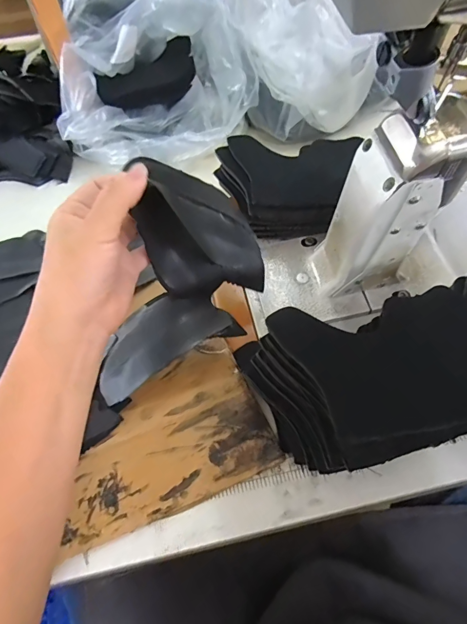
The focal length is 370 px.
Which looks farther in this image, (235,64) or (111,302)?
(235,64)

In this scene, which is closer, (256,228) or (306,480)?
(306,480)

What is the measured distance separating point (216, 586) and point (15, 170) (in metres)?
0.603

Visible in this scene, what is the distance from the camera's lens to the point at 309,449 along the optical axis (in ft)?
0.931

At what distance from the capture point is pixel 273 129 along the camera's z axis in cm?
52.0

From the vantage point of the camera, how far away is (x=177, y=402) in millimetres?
334

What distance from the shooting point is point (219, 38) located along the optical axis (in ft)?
1.633

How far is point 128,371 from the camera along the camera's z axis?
1.064 ft

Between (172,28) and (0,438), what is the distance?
1.632 ft

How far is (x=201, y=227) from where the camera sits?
31.4cm

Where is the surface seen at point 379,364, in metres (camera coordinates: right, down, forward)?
(0.106, 0.038, 0.272)

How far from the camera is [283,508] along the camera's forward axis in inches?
11.40

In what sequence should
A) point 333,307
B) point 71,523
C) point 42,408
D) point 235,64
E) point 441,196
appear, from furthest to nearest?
point 235,64 > point 333,307 > point 71,523 > point 441,196 > point 42,408

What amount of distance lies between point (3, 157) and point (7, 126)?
0.151 feet

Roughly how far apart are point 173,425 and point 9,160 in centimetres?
46.5

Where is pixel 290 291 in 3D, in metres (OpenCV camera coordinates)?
(0.058, -0.021, 0.377)

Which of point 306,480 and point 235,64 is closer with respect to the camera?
point 306,480

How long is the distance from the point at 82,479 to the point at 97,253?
0.195 m

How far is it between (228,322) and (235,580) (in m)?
0.318

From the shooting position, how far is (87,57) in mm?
462

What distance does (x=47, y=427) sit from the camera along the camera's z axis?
0.203 metres

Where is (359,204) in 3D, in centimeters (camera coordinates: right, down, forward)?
(9.5, -8.2, 28.3)

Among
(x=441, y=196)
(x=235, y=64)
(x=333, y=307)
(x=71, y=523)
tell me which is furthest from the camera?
(x=235, y=64)
